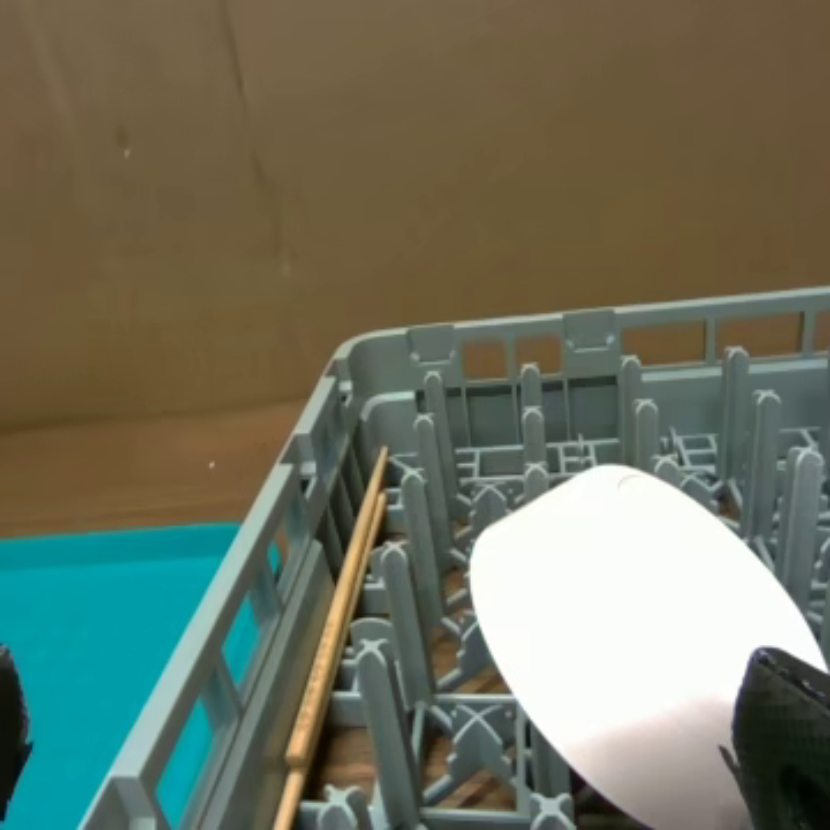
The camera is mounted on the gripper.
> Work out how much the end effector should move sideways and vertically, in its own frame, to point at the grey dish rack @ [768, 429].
right: 0.185 meters and down: 0.084 meters
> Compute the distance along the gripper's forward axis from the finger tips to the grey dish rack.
0.249 meters
